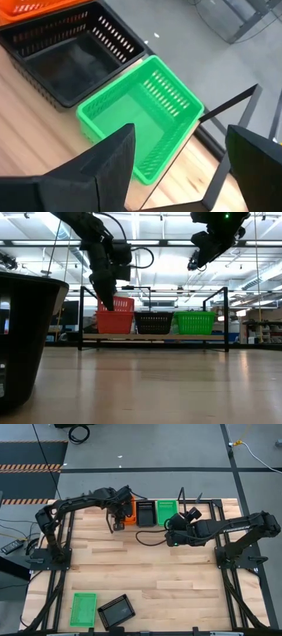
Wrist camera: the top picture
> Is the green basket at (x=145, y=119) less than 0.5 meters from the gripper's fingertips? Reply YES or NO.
YES
